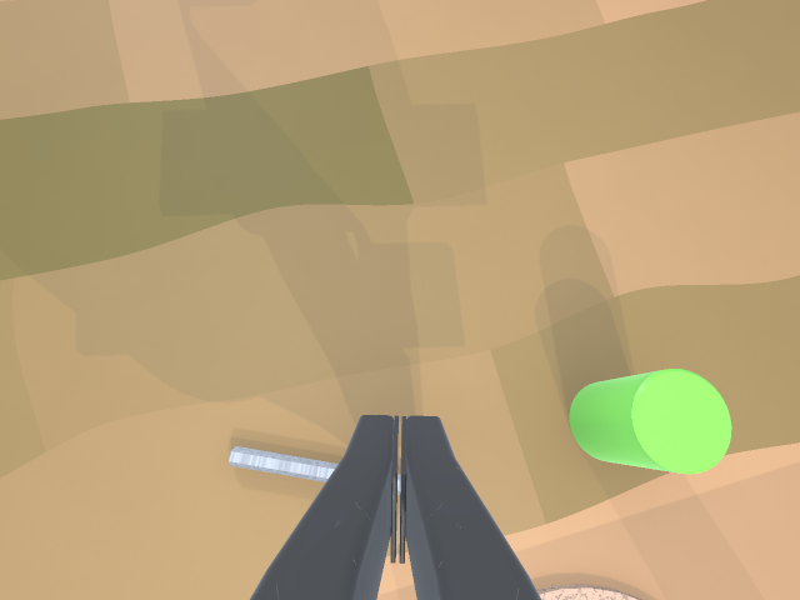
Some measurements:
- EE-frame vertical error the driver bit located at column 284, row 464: 0.008 metres down
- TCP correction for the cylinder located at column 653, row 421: 0.063 metres to the right / 0.015 metres up
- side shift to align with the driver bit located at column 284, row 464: 0.035 metres to the left
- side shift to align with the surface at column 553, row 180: 0.057 metres to the right
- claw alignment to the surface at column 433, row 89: 0.012 metres to the right / 0.113 metres up
